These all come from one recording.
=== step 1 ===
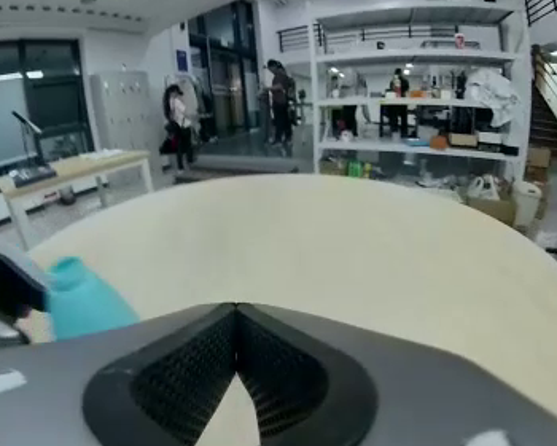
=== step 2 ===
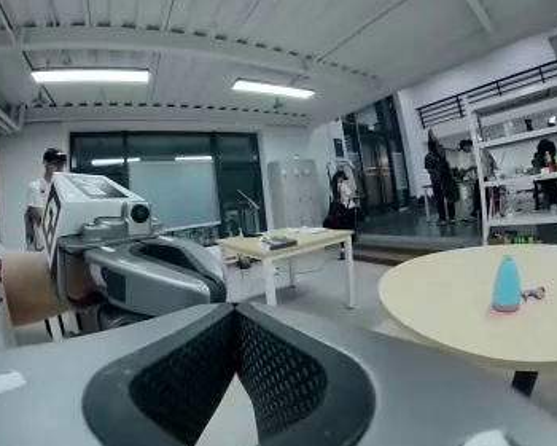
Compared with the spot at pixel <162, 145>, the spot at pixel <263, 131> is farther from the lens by 77 cm.
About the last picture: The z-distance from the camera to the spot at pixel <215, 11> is 158 cm.
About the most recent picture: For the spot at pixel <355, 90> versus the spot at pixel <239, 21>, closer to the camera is the spot at pixel <239, 21>.
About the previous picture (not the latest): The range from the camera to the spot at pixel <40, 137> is 235 cm.
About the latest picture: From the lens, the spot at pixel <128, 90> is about 255 cm away.
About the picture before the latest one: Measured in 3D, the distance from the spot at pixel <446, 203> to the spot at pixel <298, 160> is 291 cm.
